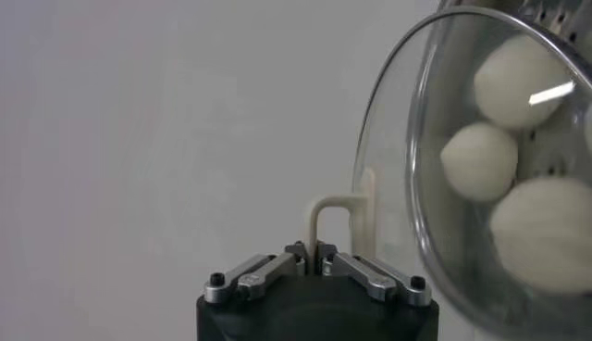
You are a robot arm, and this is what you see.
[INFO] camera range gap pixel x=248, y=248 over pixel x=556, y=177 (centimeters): 29.6
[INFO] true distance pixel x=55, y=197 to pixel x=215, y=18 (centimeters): 41.4
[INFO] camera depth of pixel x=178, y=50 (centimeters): 53.1
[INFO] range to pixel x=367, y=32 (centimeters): 53.4
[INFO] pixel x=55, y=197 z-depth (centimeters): 51.3
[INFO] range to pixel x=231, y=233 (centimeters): 52.9
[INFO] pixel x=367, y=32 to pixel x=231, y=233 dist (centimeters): 42.4
